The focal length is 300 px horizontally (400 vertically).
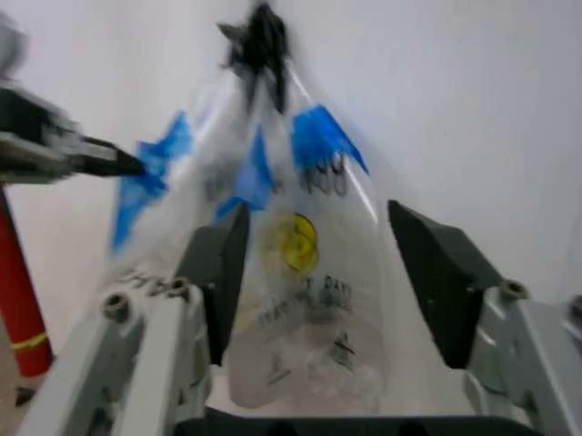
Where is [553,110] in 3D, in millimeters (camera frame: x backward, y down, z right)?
(-330, -94, 304)

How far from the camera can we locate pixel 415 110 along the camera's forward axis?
381mm

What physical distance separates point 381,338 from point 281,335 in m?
0.175

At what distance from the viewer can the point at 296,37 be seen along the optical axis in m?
0.414

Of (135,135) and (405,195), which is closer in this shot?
(405,195)

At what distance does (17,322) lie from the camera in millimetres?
850

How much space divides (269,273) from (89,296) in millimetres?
549

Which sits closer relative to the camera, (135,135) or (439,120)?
(439,120)

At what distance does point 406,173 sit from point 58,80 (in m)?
0.688

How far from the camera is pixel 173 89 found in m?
0.506

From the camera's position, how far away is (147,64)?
51.4cm

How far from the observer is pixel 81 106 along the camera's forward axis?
59.6 cm

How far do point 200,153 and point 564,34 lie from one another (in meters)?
0.456

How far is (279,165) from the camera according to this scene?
1.411 ft

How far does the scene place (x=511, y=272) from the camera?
38.2 centimetres

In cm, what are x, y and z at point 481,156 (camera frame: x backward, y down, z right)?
(-36.6, -6.0, 24.5)

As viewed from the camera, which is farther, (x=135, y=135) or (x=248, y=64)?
(x=135, y=135)

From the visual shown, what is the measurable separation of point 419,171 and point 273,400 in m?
0.414

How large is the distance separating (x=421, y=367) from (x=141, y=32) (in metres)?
0.623

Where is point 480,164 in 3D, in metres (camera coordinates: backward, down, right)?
(-0.368, -0.053, 0.245)

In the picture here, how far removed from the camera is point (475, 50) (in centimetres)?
34.4
